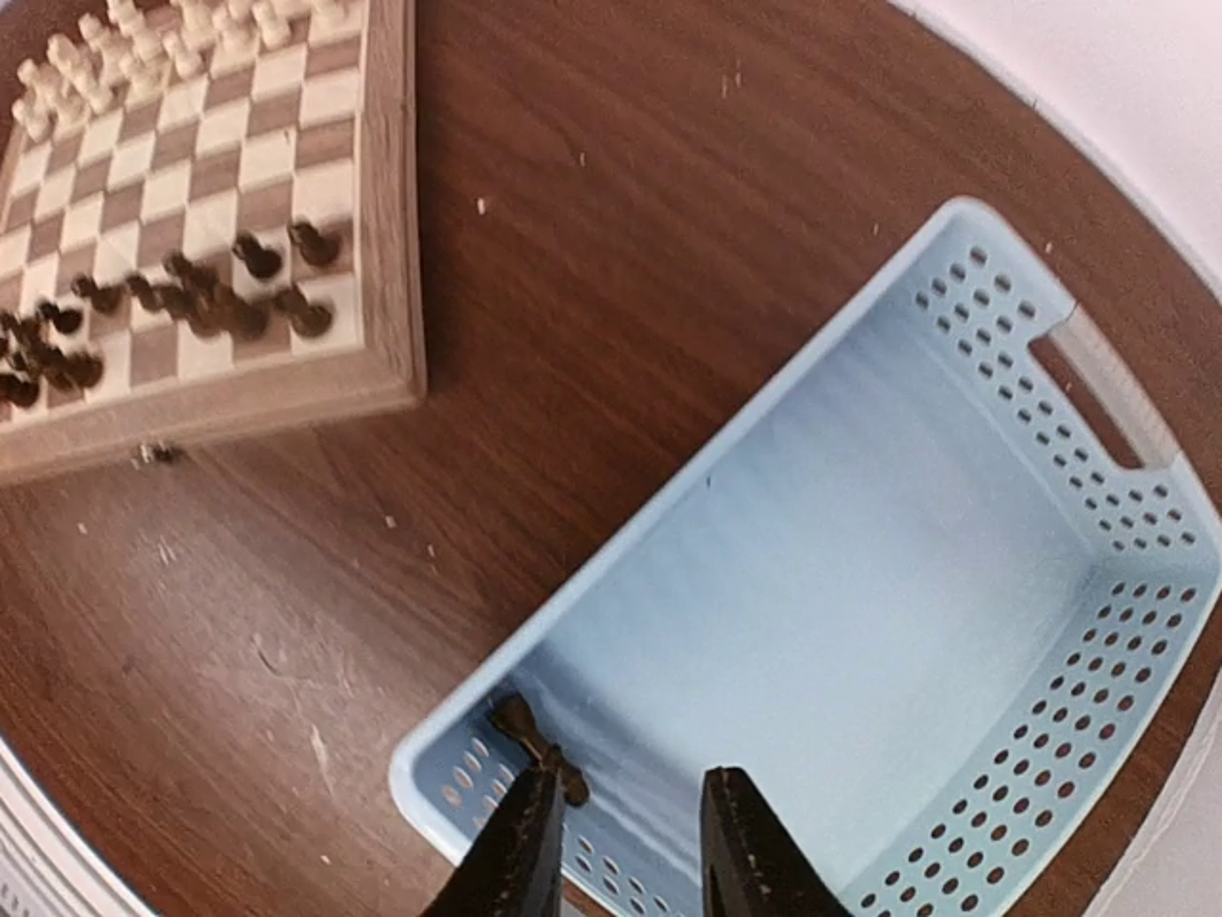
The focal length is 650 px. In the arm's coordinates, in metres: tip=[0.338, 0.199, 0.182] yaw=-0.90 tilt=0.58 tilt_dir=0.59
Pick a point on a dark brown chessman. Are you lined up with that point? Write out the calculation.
Dark brown chessman: pixel (104, 297)
Spot straight below the gripper: (608, 654)
Offset right in the image ≈ -0.244 m
Offset up in the image ≈ 0.156 m
Image right, in the arm's axes = (cos(yaw), sin(yaw)) = (cos(-0.90), sin(-0.90)) = (0.622, -0.783)
Image up, in the arm's axes = (-sin(yaw), cos(yaw)) = (0.783, 0.622)
Move = offset right × image right + offset up × image up = -0.244 × (0.622, -0.783) + 0.156 × (0.783, 0.622) = (-0.030, 0.288) m
Target = tip + move = (0.338, 0.199) + (-0.030, 0.288) = (0.308, 0.487) m
Distance to move = √((-0.030)² + 0.288²) = 0.290 m
Lined up (within 0.02 m)? 0.290 ≥ 0.02, so no
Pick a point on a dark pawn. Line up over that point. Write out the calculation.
Dark pawn: pixel (319, 249)
Spot straight below the gripper: (608, 654)
Offset right in the image ≈ -0.122 m
Offset up in the image ≈ 0.167 m
Image right, in the arm's axes = (cos(yaw), sin(yaw)) = (cos(-0.90), sin(-0.90)) = (0.622, -0.783)
Image up, in the arm's axes = (-sin(yaw), cos(yaw)) = (0.783, 0.622)
Move = offset right × image right + offset up × image up = -0.122 × (0.622, -0.783) + 0.167 × (0.783, 0.622) = (0.055, 0.199) m
Target = tip + move = (0.338, 0.199) + (0.055, 0.199) = (0.393, 0.398) m
Distance to move = √(0.055² + 0.199²) = 0.206 m
Lined up before the move (within 0.02 m)? 0.206 ≥ 0.02, so no
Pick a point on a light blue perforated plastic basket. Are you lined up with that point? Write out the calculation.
Light blue perforated plastic basket: pixel (902, 600)
Spot straight below the gripper: (608, 654)
Offset right in the image ≈ 0.132 m
Offset up in the image ≈ 0.015 m
Image right, in the arm's axes = (cos(yaw), sin(yaw)) = (cos(-0.90), sin(-0.90)) = (0.622, -0.783)
Image up, in the arm's axes = (-sin(yaw), cos(yaw)) = (0.783, 0.622)
Move = offset right × image right + offset up × image up = 0.132 × (0.622, -0.783) + 0.015 × (0.783, 0.622) = (0.094, -0.094) m
Target = tip + move = (0.338, 0.199) + (0.094, -0.094) = (0.432, 0.105) m
Distance to move = √(0.094² + (-0.094)²) = 0.133 m
Lined up (within 0.02 m)? 0.133 ≥ 0.02, so no
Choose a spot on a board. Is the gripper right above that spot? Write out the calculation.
Board: pixel (281, 134)
Spot straight below the gripper: (608, 654)
Offset right in the image ≈ -0.159 m
Offset up in the image ≈ 0.237 m
Image right, in the arm's axes = (cos(yaw), sin(yaw)) = (cos(-0.90), sin(-0.90)) = (0.622, -0.783)
Image up, in the arm's axes = (-sin(yaw), cos(yaw)) = (0.783, 0.622)
Move = offset right × image right + offset up × image up = -0.159 × (0.622, -0.783) + 0.237 × (0.783, 0.622) = (0.087, 0.272) m
Target = tip + move = (0.338, 0.199) + (0.087, 0.272) = (0.425, 0.471) m
Distance to move = √(0.087² + 0.272²) = 0.286 m
Lined up (within 0.02 m)? 0.286 ≥ 0.02, so no
